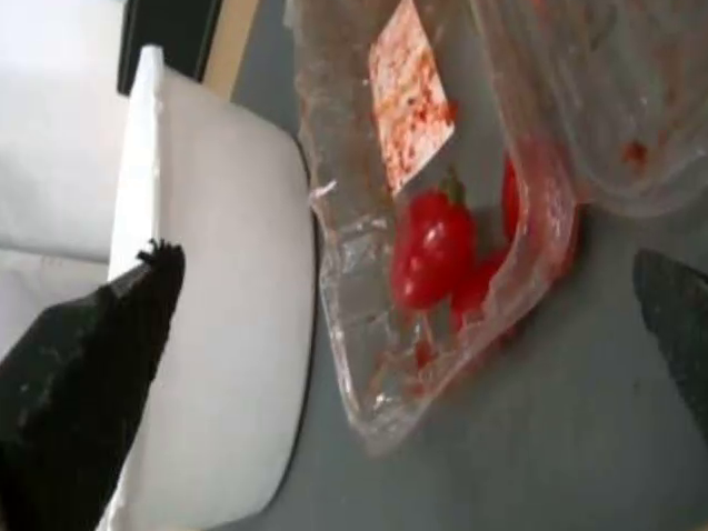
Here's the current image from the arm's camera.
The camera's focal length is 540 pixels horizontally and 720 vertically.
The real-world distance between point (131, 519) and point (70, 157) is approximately 74.4 cm.
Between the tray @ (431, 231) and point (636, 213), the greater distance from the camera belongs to the tray @ (431, 231).
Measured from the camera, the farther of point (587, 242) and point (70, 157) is point (70, 157).
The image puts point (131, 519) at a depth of 26.1 cm.
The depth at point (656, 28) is 13.3 cm.
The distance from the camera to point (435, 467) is 19.8 cm.
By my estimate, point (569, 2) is 14.9 cm from the camera.
